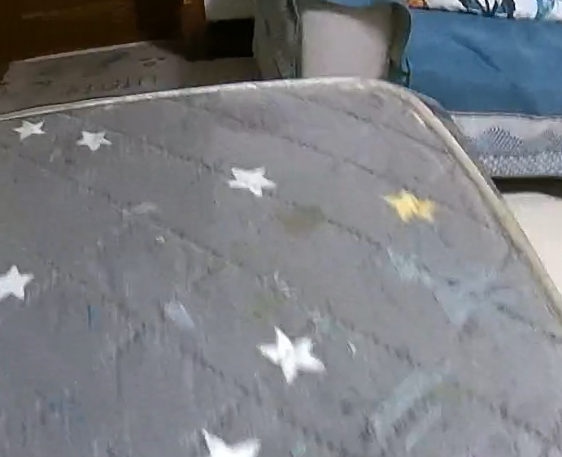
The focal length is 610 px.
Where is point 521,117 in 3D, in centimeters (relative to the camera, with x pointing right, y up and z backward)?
(55.3, 27.1, -129.7)

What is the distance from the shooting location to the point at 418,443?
0.194m

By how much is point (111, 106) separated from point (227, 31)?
5.817 ft

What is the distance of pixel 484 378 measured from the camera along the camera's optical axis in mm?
216

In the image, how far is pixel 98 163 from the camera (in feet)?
1.083

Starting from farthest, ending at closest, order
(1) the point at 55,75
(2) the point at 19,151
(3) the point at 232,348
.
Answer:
(1) the point at 55,75
(2) the point at 19,151
(3) the point at 232,348

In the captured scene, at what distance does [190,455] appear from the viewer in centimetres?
18.9

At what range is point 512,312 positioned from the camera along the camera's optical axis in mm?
242

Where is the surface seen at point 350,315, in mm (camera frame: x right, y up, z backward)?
(28, -34, -240)

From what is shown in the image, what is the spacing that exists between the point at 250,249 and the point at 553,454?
155mm

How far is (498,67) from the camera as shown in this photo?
1280 millimetres

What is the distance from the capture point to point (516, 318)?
240mm

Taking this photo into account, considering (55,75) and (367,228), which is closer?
(367,228)

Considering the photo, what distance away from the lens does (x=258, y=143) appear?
0.342m

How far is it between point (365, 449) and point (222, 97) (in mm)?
262

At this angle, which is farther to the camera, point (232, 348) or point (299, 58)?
point (299, 58)

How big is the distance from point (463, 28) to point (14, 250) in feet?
4.533

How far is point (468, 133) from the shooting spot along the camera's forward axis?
4.301ft

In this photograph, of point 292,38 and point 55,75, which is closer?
point 292,38

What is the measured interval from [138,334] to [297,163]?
0.139 m

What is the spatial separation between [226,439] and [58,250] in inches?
5.20

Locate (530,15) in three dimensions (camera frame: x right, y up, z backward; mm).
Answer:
(718, 629, -1549)

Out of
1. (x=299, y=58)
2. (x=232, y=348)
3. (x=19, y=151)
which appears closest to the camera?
(x=232, y=348)
